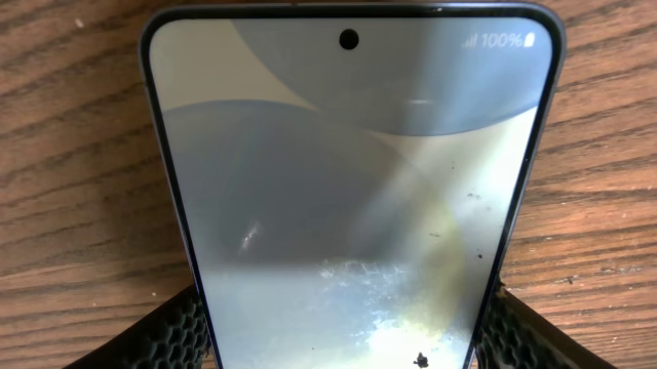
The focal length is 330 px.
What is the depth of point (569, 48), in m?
0.066
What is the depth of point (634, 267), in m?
0.091
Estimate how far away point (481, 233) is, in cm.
7.1
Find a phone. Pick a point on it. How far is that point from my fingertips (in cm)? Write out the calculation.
Where the fingertips would meet: pixel (326, 303), depth ≈ 9.5 cm
Phone: pixel (350, 114), depth ≈ 6.0 cm
Forward = object depth - fingertip depth = 6.0 - 9.5 = -3.5 cm
Right of the fingertips ≈ 0.5 cm
Down from the fingertips ≈ -4.6 cm
Straight-line distance = √(forward² + right² + down²) = √((-3.5)² + 0.5² + (-4.6)²) = 5.8 cm
